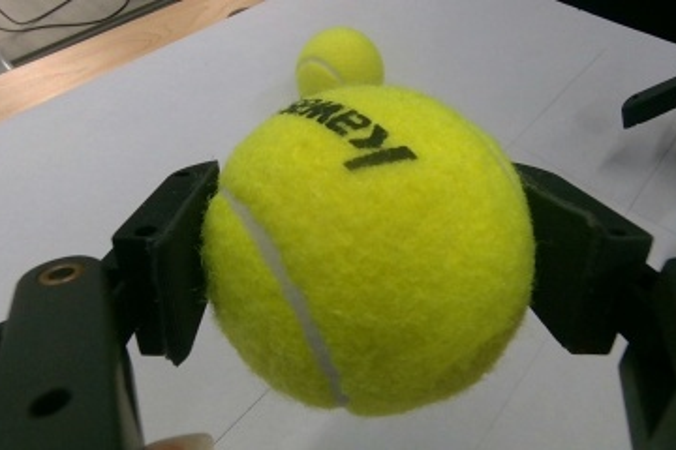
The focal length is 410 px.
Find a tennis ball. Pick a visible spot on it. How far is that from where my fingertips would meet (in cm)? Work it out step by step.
Where the fingertips would meet: at (350, 207), depth ≈ 10.8 cm
Tennis ball: at (368, 244), depth ≈ 6.8 cm
Ahead = object depth - fingertip depth = 6.8 - 10.8 = -4.0 cm
Right of the fingertips ≈ 0.1 cm
Down from the fingertips ≈ 0.8 cm
Straight-line distance = sqrt(ahead^2 + right^2 + down^2) = sqrt((-4.0)^2 + 0.1^2 + 0.8^2) = 4.1 cm
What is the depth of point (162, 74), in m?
0.358
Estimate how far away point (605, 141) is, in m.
0.326
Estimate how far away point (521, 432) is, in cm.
19.9
